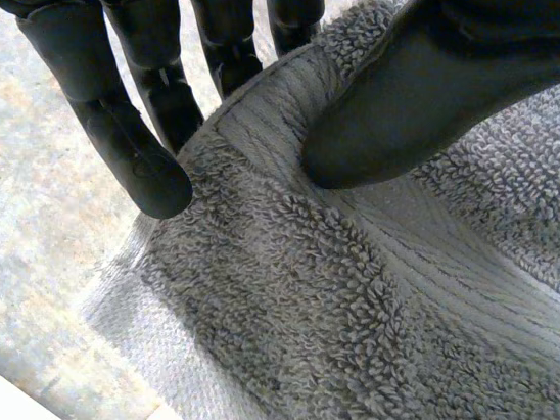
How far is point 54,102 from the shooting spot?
510 mm

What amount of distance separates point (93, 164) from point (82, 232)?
93mm

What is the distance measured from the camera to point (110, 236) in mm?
545

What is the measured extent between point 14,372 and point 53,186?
25.3cm

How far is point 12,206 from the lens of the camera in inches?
19.89

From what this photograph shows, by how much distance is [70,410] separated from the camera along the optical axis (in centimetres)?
54.4

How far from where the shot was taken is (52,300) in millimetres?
529

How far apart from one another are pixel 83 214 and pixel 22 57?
0.676 feet

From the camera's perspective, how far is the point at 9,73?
491mm

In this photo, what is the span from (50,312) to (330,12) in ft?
1.944

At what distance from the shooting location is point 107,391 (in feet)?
1.836

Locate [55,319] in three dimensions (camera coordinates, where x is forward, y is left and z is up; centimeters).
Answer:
(53.2, 30.3, -14.8)

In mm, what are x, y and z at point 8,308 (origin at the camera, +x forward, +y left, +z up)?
(513, 354, -128)

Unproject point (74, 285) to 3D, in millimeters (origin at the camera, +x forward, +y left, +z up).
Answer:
(536, 279, -103)

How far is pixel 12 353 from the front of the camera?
518 millimetres

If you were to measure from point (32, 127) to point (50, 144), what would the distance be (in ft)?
0.096

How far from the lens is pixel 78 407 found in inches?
21.60

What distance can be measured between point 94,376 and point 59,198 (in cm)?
25.3
